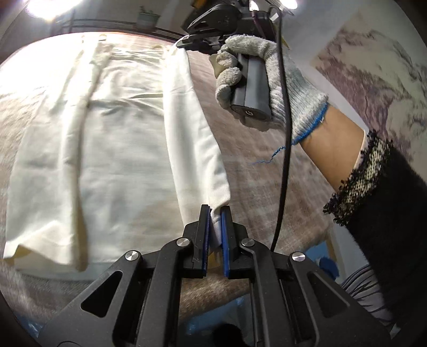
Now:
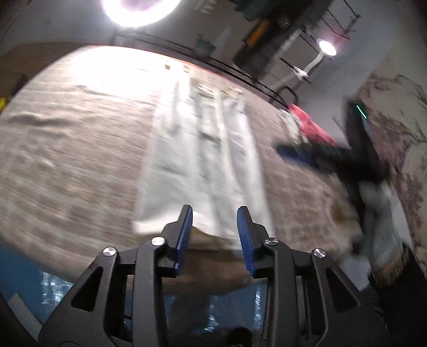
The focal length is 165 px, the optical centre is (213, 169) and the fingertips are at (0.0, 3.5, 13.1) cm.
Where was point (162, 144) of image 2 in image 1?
[35, 130]
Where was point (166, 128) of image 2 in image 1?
[46, 109]
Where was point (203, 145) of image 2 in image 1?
[88, 117]
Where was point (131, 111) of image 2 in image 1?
[24, 103]
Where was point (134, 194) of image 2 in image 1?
[5, 207]
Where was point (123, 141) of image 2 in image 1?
[6, 142]
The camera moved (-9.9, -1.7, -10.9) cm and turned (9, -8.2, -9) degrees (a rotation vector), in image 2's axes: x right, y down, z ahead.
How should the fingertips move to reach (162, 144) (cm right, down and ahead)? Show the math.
In image 1: (35, 130)
Lens distortion: too large to triangulate
Depth by eye ≈ 24.4 cm
Right of the camera ≈ -7.8 cm
Down from the camera ≈ -3.9 cm
From the fingertips = (right, down, depth) - fingertips = (-7.8, -3.9, 24.4) - (0.0, 3.5, 13.1) = (-7.8, -7.4, 11.3) cm
Between the fingers? no
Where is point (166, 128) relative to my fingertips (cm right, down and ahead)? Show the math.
In image 1: (46, 109)
Lens distortion: too large to triangulate
Depth by eye ≈ 26.5 cm
Right of the camera ≈ -7.9 cm
Down from the camera ≈ -6.8 cm
From the fingertips = (right, down, depth) - fingertips = (-7.9, -6.8, 26.5) - (0.0, 3.5, 13.1) = (-7.9, -10.3, 13.4) cm
Between the fingers? no
